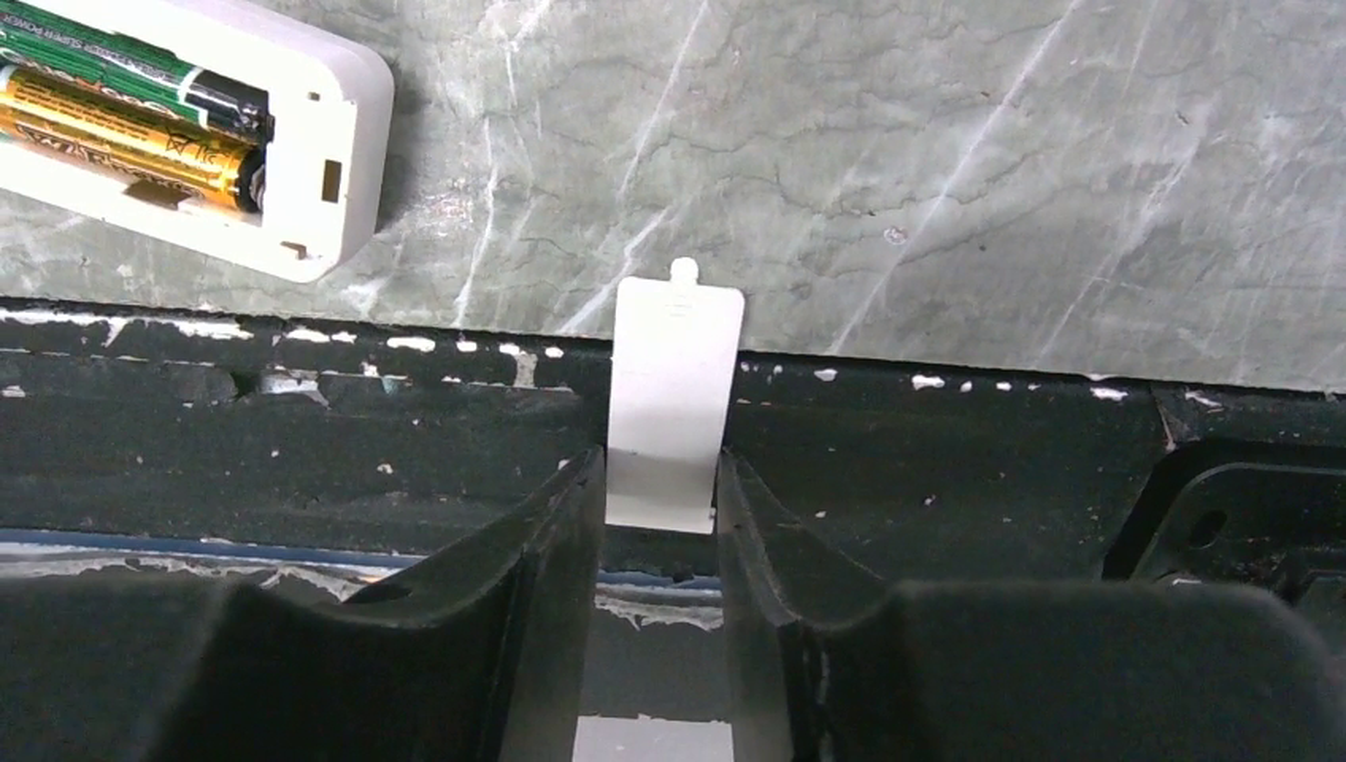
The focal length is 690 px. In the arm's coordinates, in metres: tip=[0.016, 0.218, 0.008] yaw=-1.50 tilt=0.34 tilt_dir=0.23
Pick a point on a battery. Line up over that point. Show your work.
Battery: pixel (199, 162)
Where the gripper would land: (659, 460)
Offset right in the picture ≈ -0.065 m
Offset up in the picture ≈ 0.068 m
Picture right, in the arm's axes = (cos(yaw), sin(yaw)) = (cos(-1.50), sin(-1.50)) = (0.071, -0.997)
Picture up, in the arm's axes = (-sin(yaw), cos(yaw)) = (0.997, 0.071)
Move = offset right * picture right + offset up * picture up = -0.065 * (0.071, -0.997) + 0.068 * (0.997, 0.071) = (0.063, 0.070) m
Target = tip + move = (0.016, 0.218) + (0.063, 0.070) = (0.079, 0.288) m
Distance to move = sqrt(0.063^2 + 0.070^2) = 0.094 m
Lined up before moving (within 0.02 m)? 0.094 >= 0.02, so no
